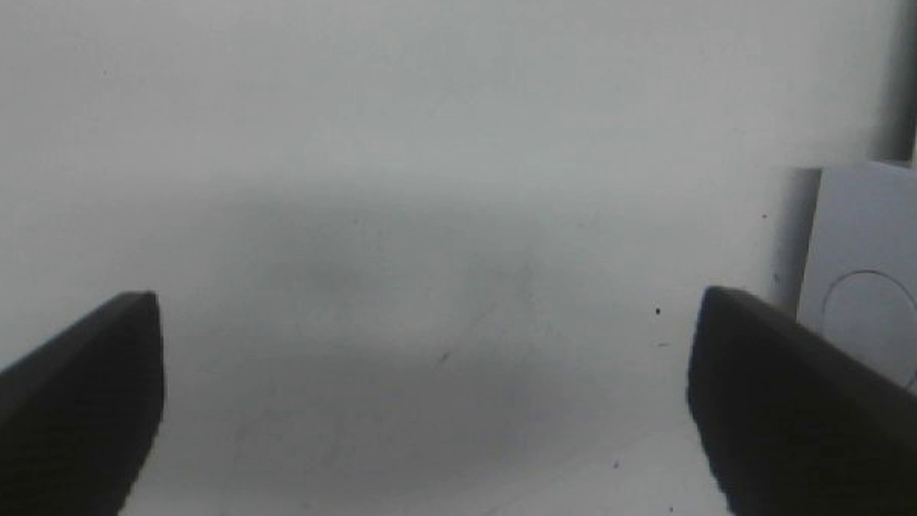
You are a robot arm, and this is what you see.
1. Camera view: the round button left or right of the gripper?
right
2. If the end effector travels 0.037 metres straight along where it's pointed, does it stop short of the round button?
Yes
